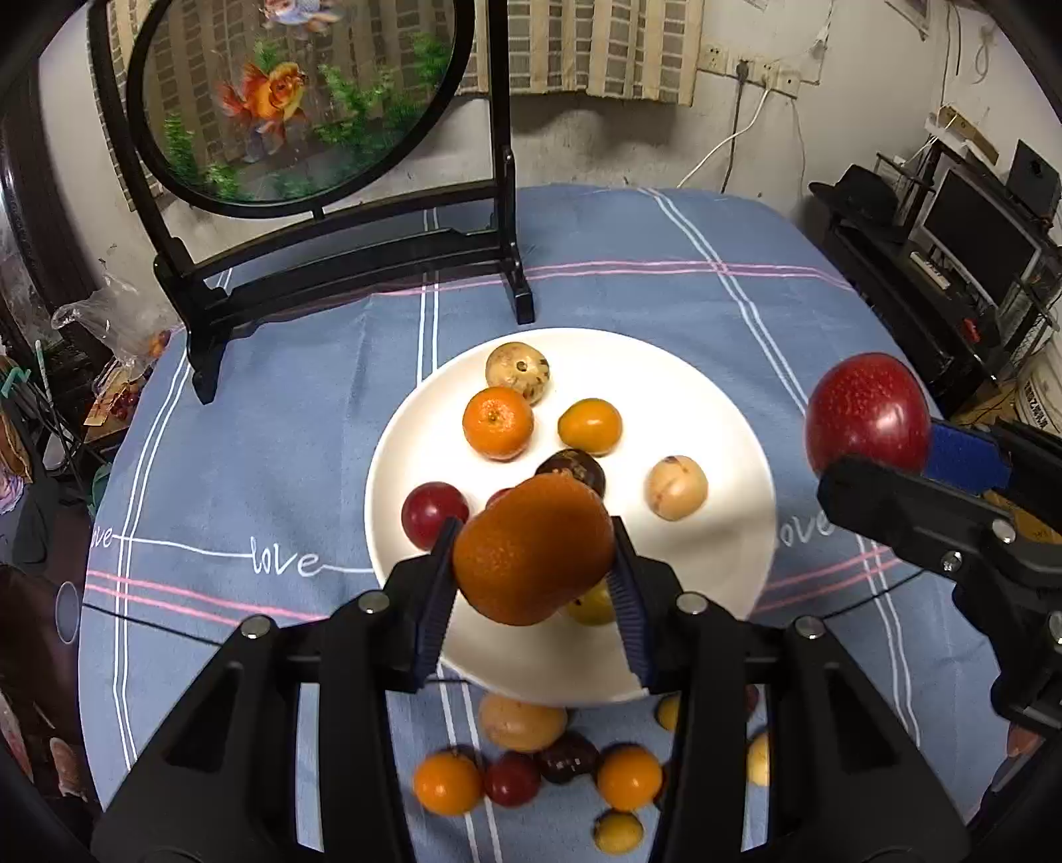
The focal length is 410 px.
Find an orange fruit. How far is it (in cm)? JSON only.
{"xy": [499, 421], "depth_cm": 24.6}
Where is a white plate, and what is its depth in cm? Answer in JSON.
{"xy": [721, 552], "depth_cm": 22.6}
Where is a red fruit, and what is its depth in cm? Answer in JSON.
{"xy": [429, 504], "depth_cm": 21.4}
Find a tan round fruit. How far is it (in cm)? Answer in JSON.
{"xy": [518, 726], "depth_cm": 16.1}
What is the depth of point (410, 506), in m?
0.216
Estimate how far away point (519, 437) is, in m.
0.249
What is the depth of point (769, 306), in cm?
35.5
